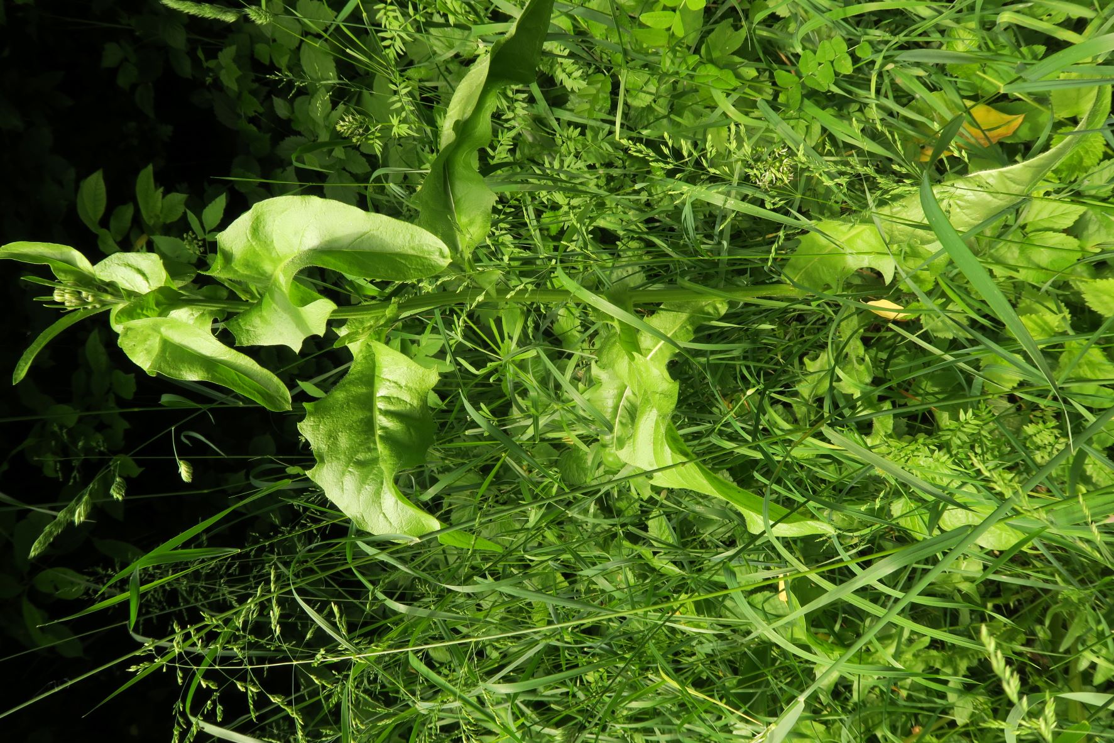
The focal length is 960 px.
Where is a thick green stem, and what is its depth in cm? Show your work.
Pixel: (538, 298)
Edges: (191, 302), (805, 293)
Span in pixels = √((805 - 191)² + (302 - 293)²) = 614 px
Physical span ≈ 35.1 cm
Depth = focal length · physical span / span in pixels = 960 · 35.1 / 614 = 54.9 cm
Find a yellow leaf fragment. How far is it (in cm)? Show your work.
Pixel: (981, 128)
Edges: (920, 153), (1024, 114)
Span in pixels = √((1024 - 920)² + (153 - 114)²) = 111 px
Physical span ≈ 7.1 cm
Depth = focal length · physical span / span in pixels = 960 · 7.1 / 111 = 61.4 cm
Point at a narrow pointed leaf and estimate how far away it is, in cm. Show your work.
Pixel: (47, 339)
Edges: (11, 373), (107, 307)
Span in pixels = √((107 - 11)² + (373 - 307)²) = 116 px
Physical span ≈ 5.5 cm
Depth = focal length · physical span / span in pixels = 960 · 5.5 / 116 = 45.5 cm
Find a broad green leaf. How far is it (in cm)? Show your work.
Pixel: (652, 417)
Edges: (609, 332), (752, 530)
Span in pixels = √((752 - 609)² + (530 - 332)²) = 244 px
Physical span ≈ 13.8 cm
Depth = focal length · physical span / span in pixels = 960 · 13.8 / 244 = 54.3 cm
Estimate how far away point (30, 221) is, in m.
0.859
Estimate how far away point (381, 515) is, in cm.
50.0
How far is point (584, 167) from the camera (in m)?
0.695
